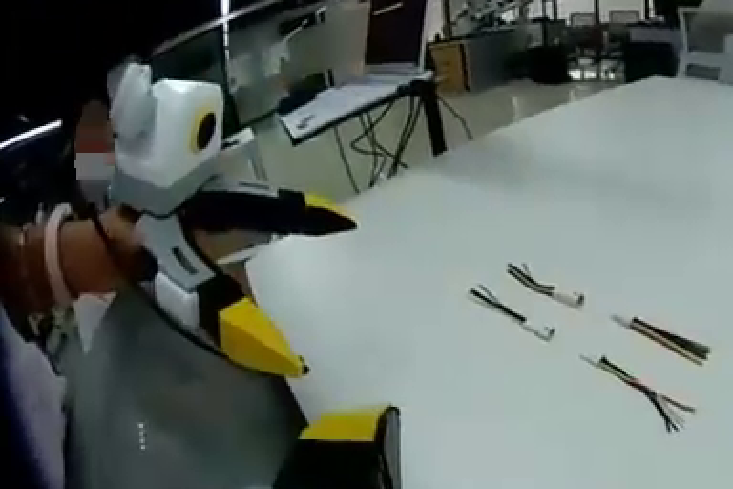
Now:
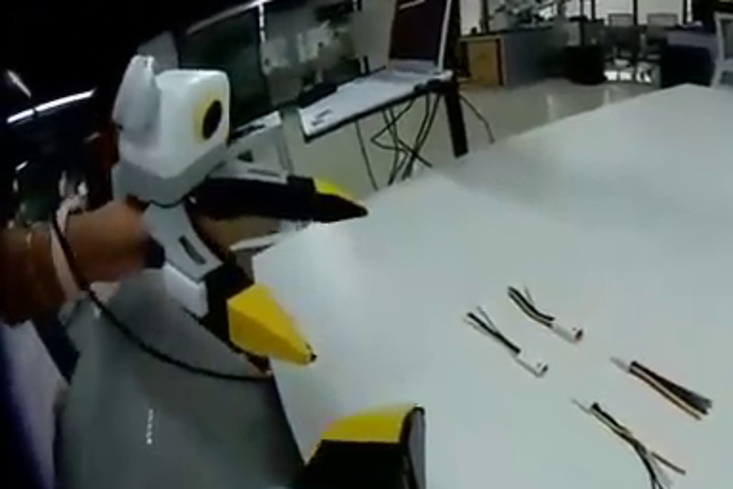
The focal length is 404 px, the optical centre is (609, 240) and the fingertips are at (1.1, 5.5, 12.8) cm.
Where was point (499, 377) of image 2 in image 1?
[506, 343]
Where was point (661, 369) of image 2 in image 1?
[659, 324]
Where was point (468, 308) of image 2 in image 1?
[470, 286]
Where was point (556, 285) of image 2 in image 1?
[552, 259]
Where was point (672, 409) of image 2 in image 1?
[675, 357]
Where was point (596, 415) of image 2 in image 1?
[605, 368]
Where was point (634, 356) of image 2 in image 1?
[635, 314]
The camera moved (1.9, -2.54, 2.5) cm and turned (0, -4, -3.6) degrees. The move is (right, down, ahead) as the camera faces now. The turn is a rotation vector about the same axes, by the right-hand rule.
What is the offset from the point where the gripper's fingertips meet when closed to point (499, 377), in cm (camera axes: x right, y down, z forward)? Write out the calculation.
Match in image 1: (506, 343)
Lens distortion: too large to triangulate
Depth by eye ≈ 28.1 cm
Right of the camera ≈ -8.2 cm
Down from the camera ≈ 10.2 cm
Offset = (right, down, depth) − fingertips = (-8.2, 10.2, 28.1) − (1.1, 5.5, 12.8) = (-9.3, 4.7, 15.3) cm
Between the fingers? no
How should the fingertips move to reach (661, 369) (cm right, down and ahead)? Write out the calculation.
Match in image 1: (659, 324)
Lens distortion: too large to triangulate
Depth by eye ≈ 28.7 cm
Right of the camera ≈ 3.8 cm
Down from the camera ≈ 9.6 cm
Offset = (right, down, depth) − fingertips = (3.8, 9.6, 28.7) − (1.1, 5.5, 12.8) = (2.7, 4.1, 15.9) cm
Between the fingers? no
